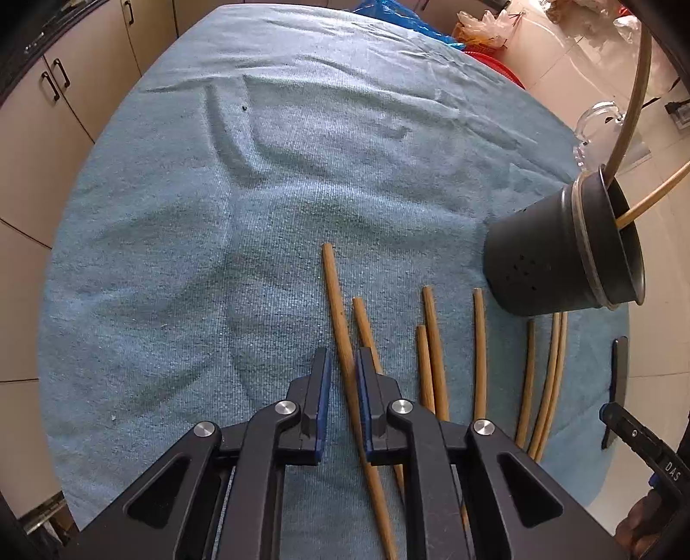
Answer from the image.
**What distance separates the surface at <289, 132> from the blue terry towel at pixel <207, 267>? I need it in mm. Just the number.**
99

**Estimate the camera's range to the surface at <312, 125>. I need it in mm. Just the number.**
153

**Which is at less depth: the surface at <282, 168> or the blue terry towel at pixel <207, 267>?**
blue terry towel at pixel <207, 267>

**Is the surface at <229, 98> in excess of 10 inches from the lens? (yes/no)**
no

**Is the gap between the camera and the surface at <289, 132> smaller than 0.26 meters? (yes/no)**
yes

